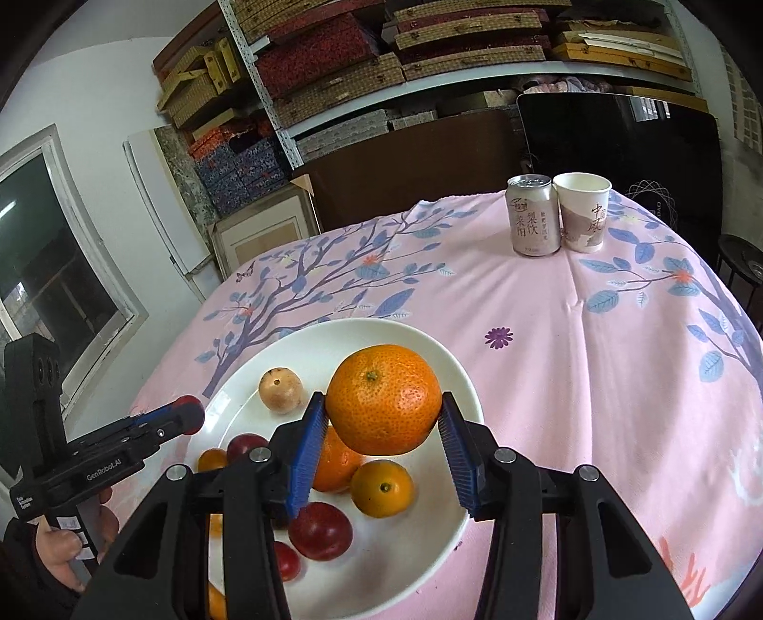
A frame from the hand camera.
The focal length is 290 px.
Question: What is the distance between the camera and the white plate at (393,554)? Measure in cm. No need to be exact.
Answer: I'd say 13 cm.

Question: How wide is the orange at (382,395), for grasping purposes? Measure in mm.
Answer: Just about 44 mm.

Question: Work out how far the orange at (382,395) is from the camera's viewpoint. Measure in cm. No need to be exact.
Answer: 10 cm from the camera.

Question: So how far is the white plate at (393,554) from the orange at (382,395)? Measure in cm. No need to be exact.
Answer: roughly 11 cm

